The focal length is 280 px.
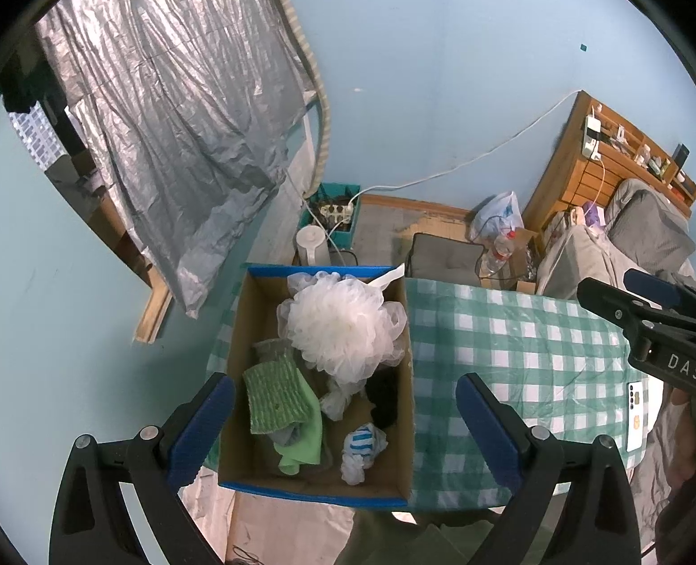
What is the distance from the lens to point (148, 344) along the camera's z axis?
0.442 metres

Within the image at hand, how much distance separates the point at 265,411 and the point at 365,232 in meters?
1.225

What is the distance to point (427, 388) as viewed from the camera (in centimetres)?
38.5

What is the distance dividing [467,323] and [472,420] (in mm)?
380

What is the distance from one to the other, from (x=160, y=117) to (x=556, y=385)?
842mm

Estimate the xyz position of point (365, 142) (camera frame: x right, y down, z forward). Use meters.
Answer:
(0.086, -0.662, 1.177)

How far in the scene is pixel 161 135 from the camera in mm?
341

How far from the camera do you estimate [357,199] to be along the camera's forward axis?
1.435 m

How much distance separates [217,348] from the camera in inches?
16.80

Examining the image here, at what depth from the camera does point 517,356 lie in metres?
0.399

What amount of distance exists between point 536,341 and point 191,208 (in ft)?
2.329

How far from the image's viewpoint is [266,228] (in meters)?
0.974

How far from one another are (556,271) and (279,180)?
1132 mm

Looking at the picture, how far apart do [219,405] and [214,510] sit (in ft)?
3.369

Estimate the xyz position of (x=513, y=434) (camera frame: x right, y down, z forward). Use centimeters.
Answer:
(5.3, 4.7, 6.5)

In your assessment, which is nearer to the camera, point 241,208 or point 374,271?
point 374,271

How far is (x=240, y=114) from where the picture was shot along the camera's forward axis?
544 mm

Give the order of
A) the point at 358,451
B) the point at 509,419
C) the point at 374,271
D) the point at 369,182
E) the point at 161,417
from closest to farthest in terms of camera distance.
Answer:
1. the point at 509,419
2. the point at 358,451
3. the point at 374,271
4. the point at 161,417
5. the point at 369,182

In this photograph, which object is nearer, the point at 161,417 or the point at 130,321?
the point at 130,321

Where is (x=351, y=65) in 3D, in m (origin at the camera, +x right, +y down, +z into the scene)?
(0.016, -0.866, 0.838)

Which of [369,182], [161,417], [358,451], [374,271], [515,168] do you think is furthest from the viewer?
[369,182]

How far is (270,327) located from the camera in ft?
1.437

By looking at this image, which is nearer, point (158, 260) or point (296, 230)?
point (158, 260)
